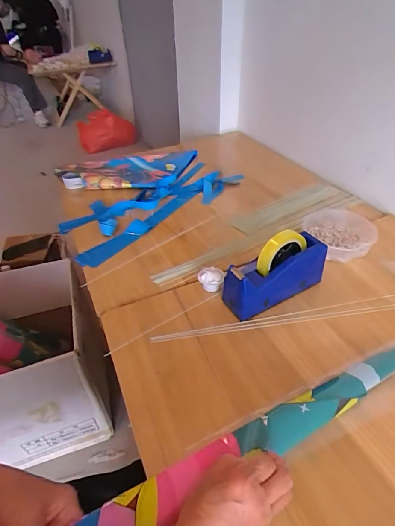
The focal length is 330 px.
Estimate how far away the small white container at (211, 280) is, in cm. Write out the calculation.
Edges: (197, 277), (224, 277)
Real span ≈ 5.6 cm
Span in pixels = 224 − 197 = 27 px
Distance from the camera = focal length × real span ÷ span in pixels = 330 × 5.6 ÷ 27 = 68.4 cm
